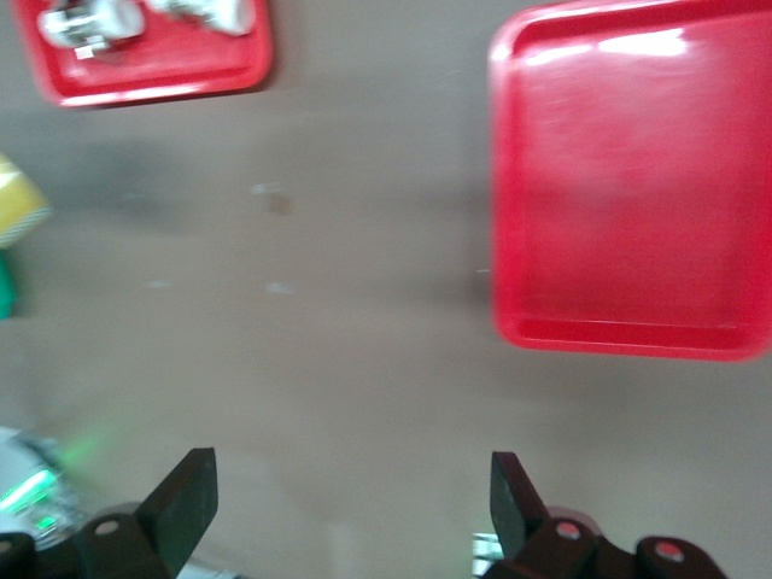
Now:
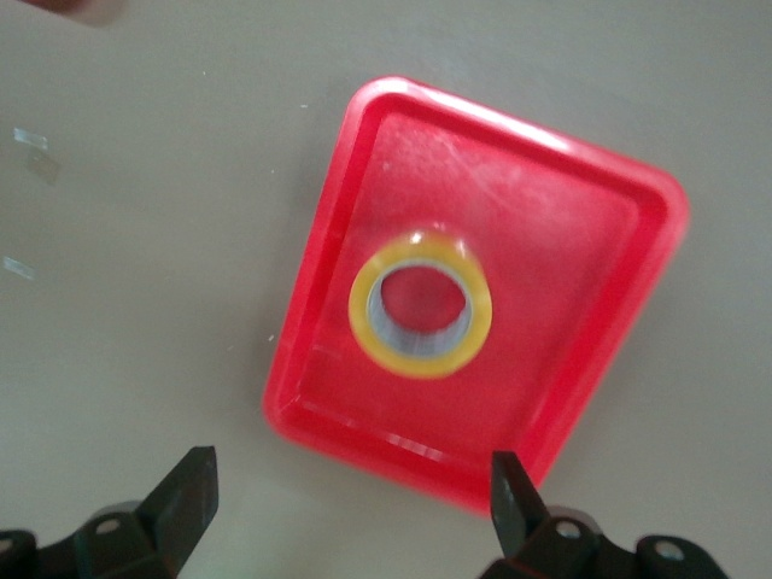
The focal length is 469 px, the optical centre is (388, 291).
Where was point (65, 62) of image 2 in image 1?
[276, 122]
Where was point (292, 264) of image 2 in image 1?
[483, 202]
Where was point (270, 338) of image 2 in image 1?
[482, 271]
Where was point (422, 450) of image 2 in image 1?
[650, 324]
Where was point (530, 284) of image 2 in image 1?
[705, 132]
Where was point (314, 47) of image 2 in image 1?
[449, 22]
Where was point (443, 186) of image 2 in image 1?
[592, 82]
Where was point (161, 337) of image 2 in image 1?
[396, 302]
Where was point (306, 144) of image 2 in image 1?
[466, 100]
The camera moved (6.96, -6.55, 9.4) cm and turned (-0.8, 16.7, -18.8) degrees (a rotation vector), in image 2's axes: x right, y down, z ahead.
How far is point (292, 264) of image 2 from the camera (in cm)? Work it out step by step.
Match in image 1: (483, 202)
Lens distortion: small
With the camera's turn undone = (483, 202) rotated by (0.8, -16.7, 18.8) degrees = (372, 210)
Parallax in x = 372 - 292 = 80 px
Pixels from centre = 372 - 388 = -16 px
Depth = (focal length * move right - pixels from centre * move ahead) / parallax = (469 * 6.96 - (-16) * 9.4) / 80 = (3264.24 - (-150.4)) / 80 = 3414.64 / 80 = 42.7 cm
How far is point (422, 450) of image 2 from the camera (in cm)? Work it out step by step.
Match in image 1: (650, 324)
Lens distortion: small
With the camera's turn undone = (650, 324) rotated by (0.8, -16.7, 18.8) degrees = (474, 368)
Parallax in y = 368 - 450 = -82 px
Pixels from centre = 368 - 291 = 77 px
Depth = (focal length * move down - pixels from centre * move ahead) / parallax = (469 * (-6.55) - 77 * 9.4) / (-82) = (-3071.95 - 723.8) / (-82) = -3795.75 / (-82) = 46.3 cm
